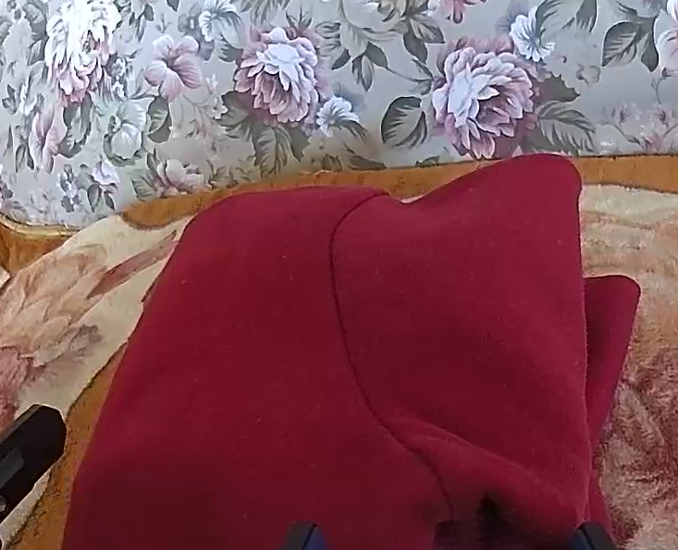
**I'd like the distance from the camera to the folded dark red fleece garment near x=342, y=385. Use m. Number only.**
0.164

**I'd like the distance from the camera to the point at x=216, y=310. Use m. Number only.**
0.226

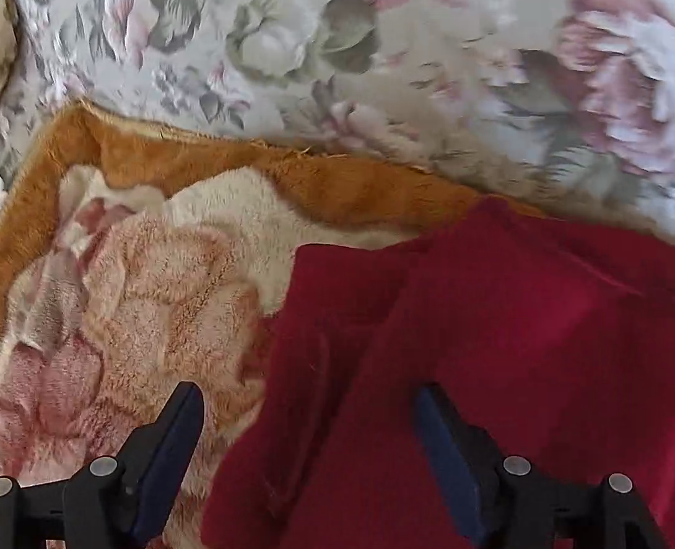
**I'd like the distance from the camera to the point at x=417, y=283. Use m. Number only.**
0.127

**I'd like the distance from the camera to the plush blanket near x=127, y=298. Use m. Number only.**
0.223

